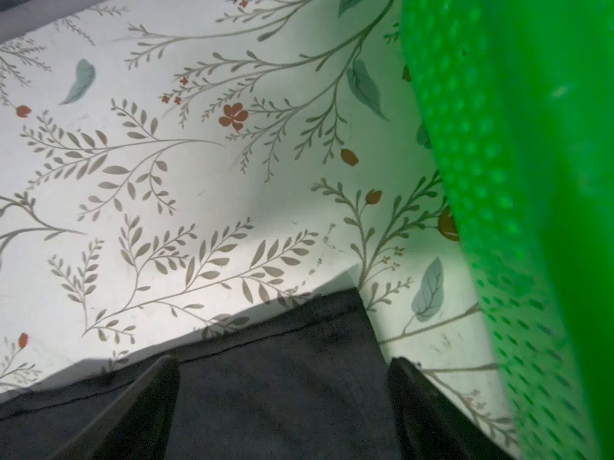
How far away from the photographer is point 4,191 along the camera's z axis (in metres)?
0.14

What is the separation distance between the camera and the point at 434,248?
0.460 ft

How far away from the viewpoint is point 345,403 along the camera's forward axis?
0.460 ft

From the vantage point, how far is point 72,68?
0.14m

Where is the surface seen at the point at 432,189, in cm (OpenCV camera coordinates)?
(6.4, -2.0, 14.0)

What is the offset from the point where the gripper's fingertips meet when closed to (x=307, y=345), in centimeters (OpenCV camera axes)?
(0.9, 0.9, 4.5)

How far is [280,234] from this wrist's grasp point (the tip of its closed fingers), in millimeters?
64

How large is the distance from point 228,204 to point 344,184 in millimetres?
63

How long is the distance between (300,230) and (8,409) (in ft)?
0.64

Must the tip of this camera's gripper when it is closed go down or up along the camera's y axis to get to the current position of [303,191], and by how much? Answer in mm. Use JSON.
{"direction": "up", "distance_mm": 68}

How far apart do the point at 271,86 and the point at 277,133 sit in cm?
2.5

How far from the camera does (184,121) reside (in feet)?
0.45

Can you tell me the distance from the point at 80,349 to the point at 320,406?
138 millimetres

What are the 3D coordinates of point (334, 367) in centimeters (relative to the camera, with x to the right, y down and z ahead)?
(1.4, 6.8, 14.0)

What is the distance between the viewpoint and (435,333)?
0.463ft

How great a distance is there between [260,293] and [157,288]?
58 mm

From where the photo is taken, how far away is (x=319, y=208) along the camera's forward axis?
0.14 m

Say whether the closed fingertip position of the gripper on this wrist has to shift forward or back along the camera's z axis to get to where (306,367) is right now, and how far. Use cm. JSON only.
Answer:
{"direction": "forward", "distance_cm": 4.5}

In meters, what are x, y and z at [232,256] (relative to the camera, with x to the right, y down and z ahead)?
(-0.041, 0.013, 0.139)

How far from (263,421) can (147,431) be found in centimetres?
8.1

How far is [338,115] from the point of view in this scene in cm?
13.8

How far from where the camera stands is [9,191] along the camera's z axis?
5.34 inches
